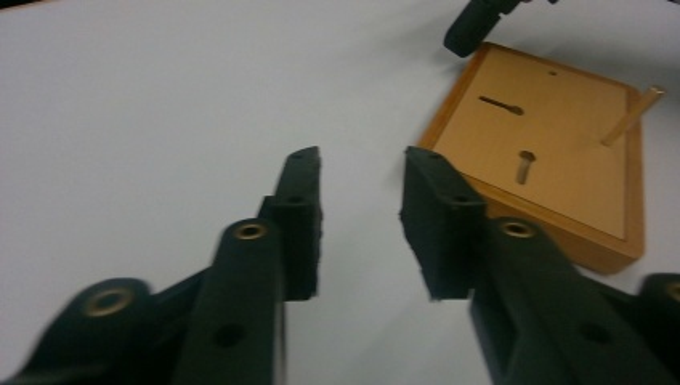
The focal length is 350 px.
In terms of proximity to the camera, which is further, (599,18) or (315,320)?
(599,18)

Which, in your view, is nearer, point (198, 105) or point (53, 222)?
point (53, 222)

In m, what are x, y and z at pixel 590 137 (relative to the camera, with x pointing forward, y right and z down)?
(0.222, 0.161, -0.036)

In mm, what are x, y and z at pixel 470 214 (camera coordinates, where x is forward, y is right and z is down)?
(79, 29, 5)

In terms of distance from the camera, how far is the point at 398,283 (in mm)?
167

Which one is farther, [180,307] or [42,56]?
[42,56]

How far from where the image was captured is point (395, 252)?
17.9 cm

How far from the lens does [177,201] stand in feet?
0.622

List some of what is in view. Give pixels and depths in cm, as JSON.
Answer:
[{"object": "small peg", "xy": [632, 116], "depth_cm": 20.2}]

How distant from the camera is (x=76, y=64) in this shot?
269 mm

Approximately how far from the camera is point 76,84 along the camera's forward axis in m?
0.252

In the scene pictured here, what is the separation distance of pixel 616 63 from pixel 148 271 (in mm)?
428

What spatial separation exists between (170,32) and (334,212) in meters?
0.247

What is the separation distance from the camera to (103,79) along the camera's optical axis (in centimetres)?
25.8

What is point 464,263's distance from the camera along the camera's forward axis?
0.083 m

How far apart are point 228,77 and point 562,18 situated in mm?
382

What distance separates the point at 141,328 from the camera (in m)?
0.057

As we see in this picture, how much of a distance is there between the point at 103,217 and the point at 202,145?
6.9 cm
